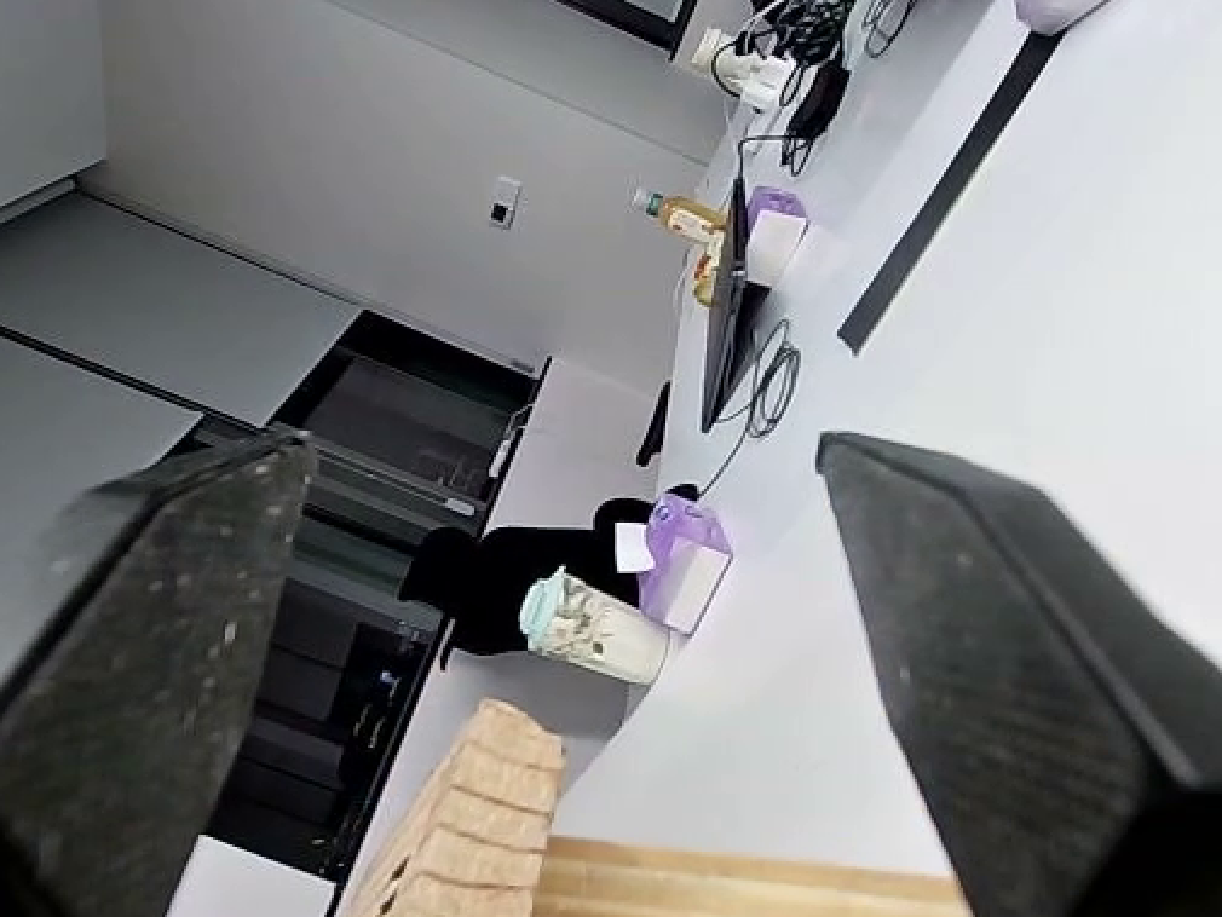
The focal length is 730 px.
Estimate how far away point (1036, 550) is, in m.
0.066
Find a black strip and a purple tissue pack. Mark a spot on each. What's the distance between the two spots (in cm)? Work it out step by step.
Black strip: pixel (1036, 47), depth: about 52.2 cm
Purple tissue pack: pixel (688, 543), depth: about 70.4 cm
Offset in the image plane: about 44.4 cm
Depth offset = 70.4 - 52.2 = 18.2 cm
Distance = sqrt(offset in the image plane^2 + depth offset^2) = sqrt(44.4^2 + 18.2^2) = 48.0 cm
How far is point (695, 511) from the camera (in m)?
0.760
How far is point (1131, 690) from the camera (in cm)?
5.2
